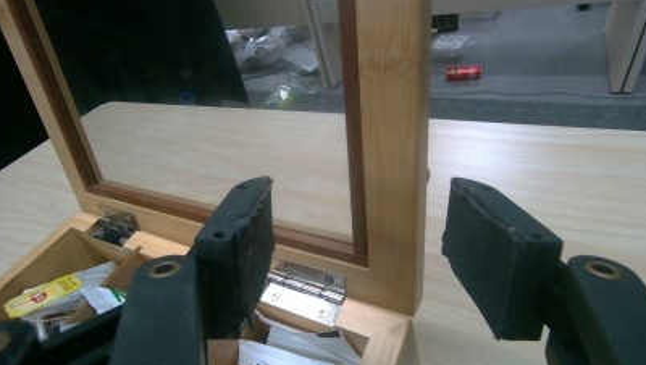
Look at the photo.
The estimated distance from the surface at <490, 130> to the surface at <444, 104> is 119.8 cm.
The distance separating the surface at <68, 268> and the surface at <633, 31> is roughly 155.5 cm.
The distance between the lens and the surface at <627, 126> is 110.8 cm.
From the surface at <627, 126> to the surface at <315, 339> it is 140.0 cm.
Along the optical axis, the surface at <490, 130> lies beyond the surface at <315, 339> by 16.7 cm.
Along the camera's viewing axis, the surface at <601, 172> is 24.8 cm out.
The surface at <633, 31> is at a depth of 110.4 cm.
